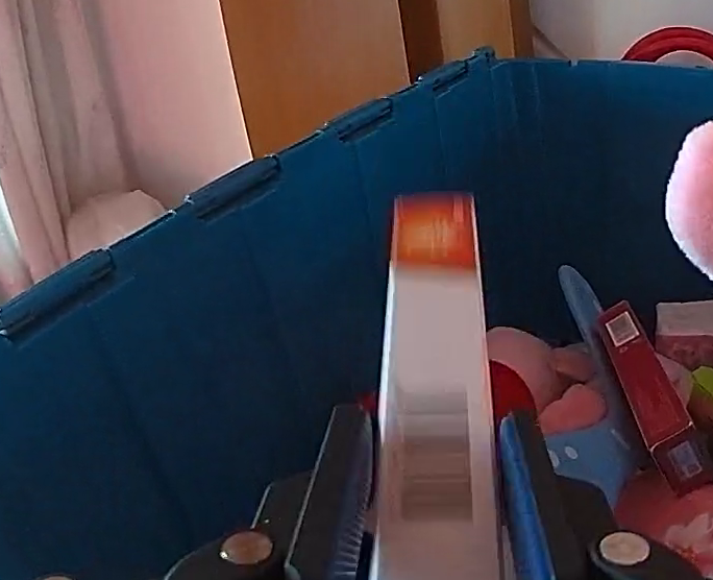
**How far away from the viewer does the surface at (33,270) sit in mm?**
1196

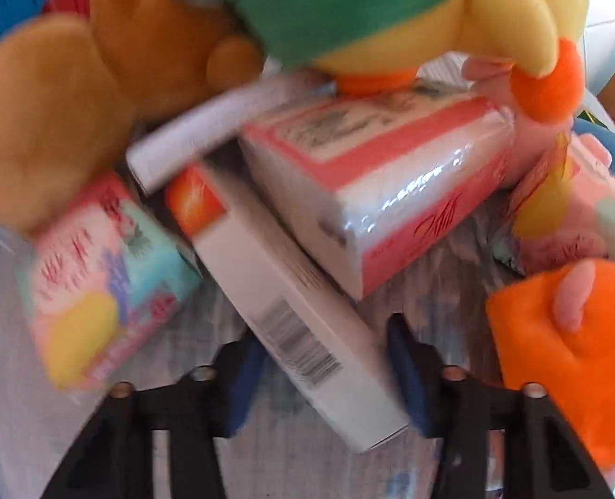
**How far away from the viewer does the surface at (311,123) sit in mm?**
104

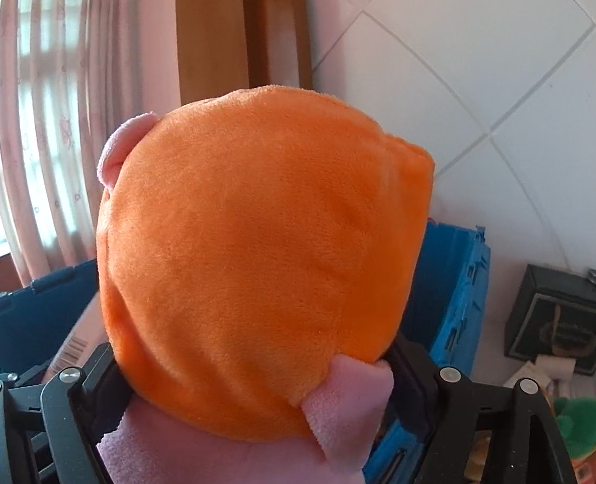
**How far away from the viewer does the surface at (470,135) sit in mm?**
594

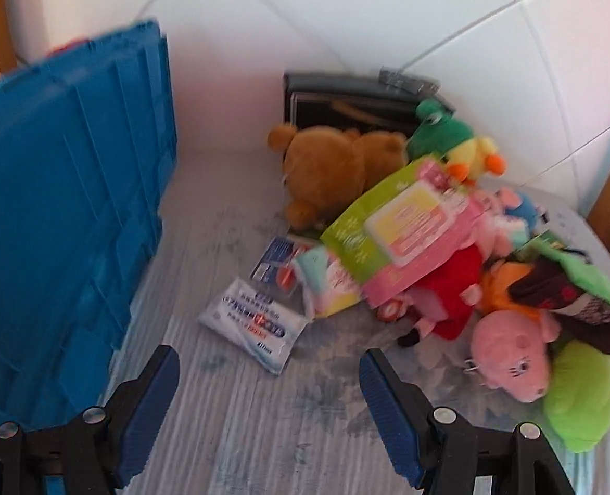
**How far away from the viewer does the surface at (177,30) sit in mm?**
459

